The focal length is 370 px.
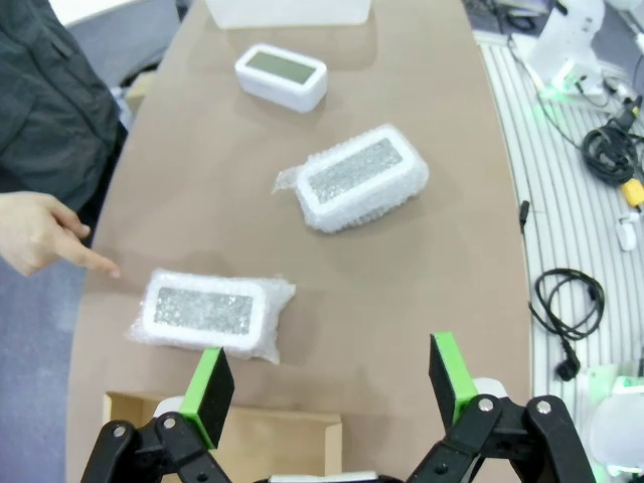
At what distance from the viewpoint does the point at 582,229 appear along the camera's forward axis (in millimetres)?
581

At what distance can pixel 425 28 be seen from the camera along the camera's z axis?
0.59m

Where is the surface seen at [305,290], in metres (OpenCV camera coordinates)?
(-0.023, 0.051, 0.427)

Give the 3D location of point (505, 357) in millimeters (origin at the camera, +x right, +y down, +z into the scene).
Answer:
(216, 132, 387)

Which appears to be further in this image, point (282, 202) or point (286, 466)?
point (282, 202)

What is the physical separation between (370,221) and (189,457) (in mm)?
394

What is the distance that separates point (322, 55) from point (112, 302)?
1.667ft

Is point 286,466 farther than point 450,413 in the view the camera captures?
Yes

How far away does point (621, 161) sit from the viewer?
60.7 cm

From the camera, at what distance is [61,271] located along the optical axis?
4.750 feet

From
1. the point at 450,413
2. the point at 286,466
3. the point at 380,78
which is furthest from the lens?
the point at 380,78

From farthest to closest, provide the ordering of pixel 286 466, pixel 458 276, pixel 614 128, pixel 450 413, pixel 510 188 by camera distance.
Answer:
pixel 614 128 → pixel 510 188 → pixel 458 276 → pixel 286 466 → pixel 450 413

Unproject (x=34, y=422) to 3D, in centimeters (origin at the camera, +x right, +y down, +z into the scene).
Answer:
(-138.0, 83.1, 118.9)

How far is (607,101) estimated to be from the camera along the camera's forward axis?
679mm

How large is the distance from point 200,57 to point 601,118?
36.15 inches

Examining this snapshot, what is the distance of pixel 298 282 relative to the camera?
431 mm

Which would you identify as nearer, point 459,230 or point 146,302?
point 146,302

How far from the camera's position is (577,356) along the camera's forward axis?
19.53 inches

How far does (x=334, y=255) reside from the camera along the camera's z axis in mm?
441

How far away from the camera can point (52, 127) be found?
0.48 metres

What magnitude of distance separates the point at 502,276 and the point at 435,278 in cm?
9.1

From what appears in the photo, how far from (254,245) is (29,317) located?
5.556ft

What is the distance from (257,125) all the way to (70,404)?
0.48 m
